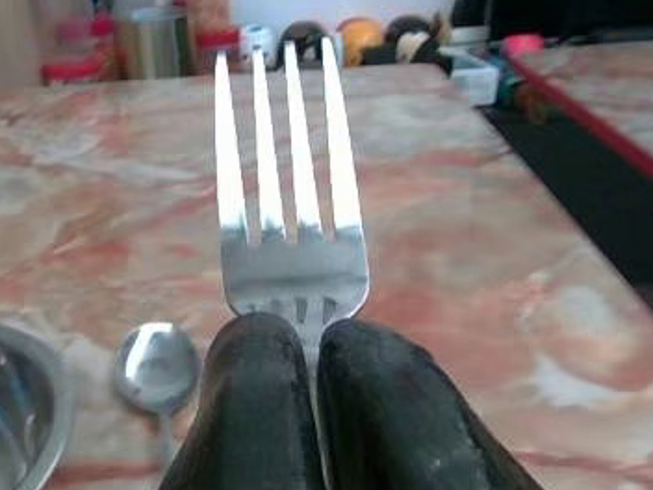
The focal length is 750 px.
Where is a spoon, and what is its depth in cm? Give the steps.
Position in the image: (154, 377)
Endpoints: (116, 376), (186, 399)
Size in the image = √((186 − 116)² + (399 − 376)²) = 74 px
Actual size ≈ 3.0 cm
Distance = focal length × actual size / size in the image = 750 × 3.0 / 74 = 30.4 cm
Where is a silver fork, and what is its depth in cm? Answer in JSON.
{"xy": [308, 279], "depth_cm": 11.9}
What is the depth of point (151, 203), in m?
0.513
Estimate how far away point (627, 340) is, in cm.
32.7
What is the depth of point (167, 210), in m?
0.497
